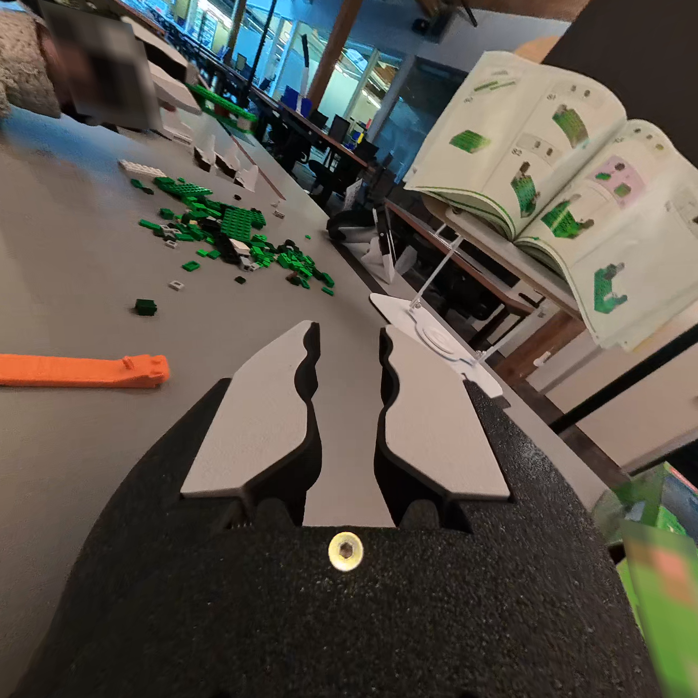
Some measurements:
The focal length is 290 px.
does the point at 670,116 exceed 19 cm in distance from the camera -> Yes.
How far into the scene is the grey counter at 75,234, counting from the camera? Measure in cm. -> 22.3
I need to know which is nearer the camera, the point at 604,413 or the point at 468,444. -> point at 468,444
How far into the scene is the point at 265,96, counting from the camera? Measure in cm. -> 360.5
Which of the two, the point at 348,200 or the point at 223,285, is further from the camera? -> point at 348,200
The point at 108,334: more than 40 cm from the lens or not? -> No.
